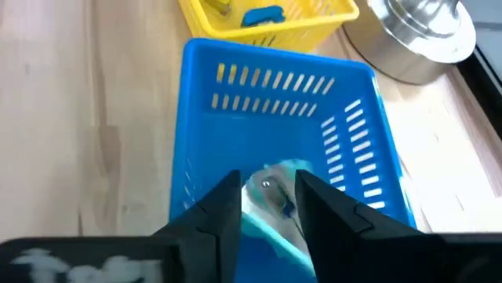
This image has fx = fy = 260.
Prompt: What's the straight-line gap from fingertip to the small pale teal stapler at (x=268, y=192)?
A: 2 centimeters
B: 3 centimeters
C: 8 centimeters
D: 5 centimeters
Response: B

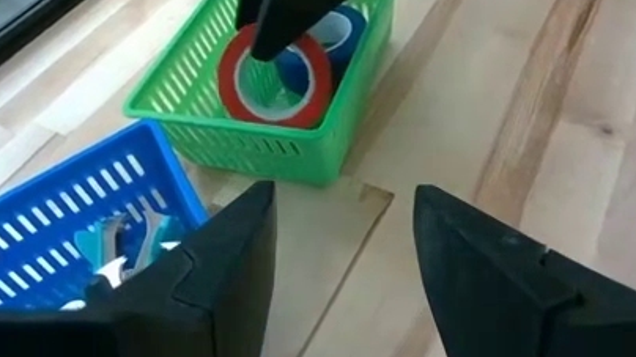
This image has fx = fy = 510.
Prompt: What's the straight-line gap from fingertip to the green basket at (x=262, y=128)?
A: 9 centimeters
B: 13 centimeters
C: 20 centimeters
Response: B

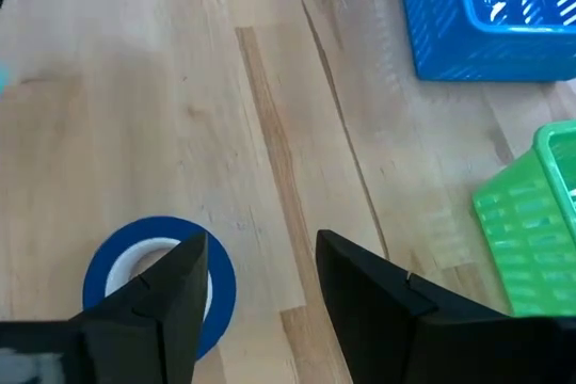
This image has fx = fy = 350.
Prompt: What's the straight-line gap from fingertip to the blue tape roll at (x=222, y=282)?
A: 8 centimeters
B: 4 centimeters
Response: B

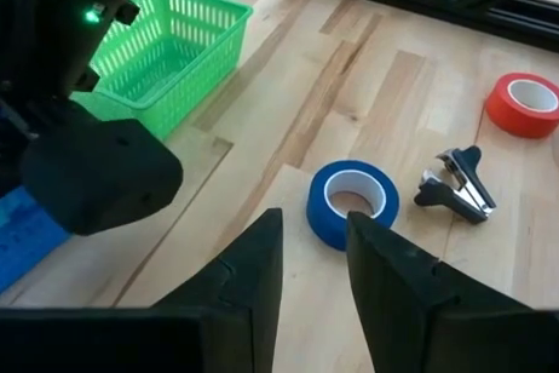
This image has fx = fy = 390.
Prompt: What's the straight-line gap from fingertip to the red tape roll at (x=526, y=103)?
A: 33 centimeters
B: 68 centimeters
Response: A

